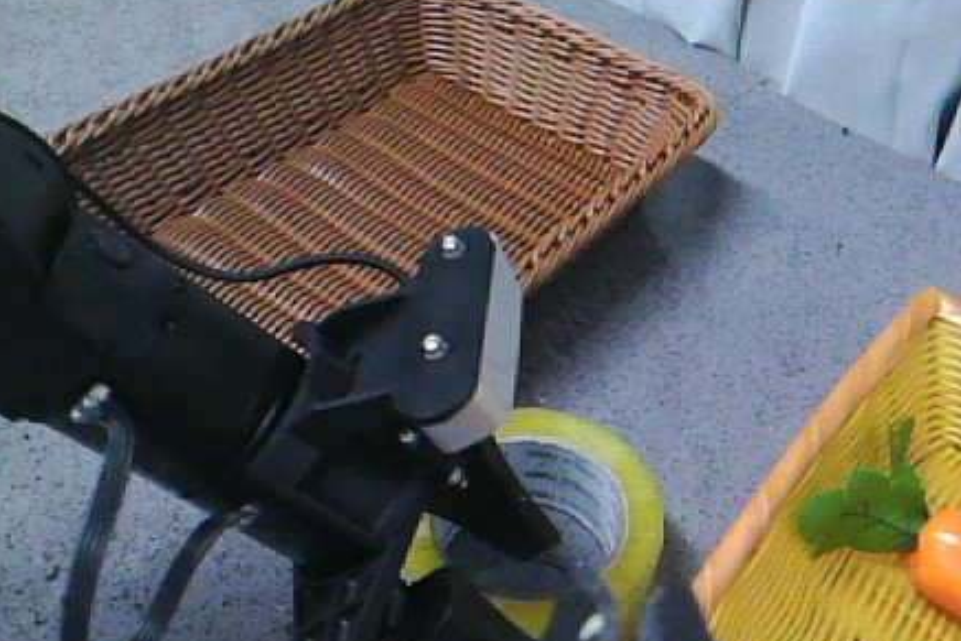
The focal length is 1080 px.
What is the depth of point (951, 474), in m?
0.512
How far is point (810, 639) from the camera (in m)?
0.441
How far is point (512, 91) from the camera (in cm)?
66.8
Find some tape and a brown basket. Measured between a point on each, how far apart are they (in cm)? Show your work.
Tape: at (578, 468), depth ≈ 46.2 cm
Brown basket: at (426, 104), depth ≈ 66.9 cm
Difference across the image ≈ 23.0 cm
Depth difference = 66.9 − 46.2 = 20.7 cm
Distance = √(difference across the image² + depth difference²) = √(23.0² + 20.7²) = 30.9 cm
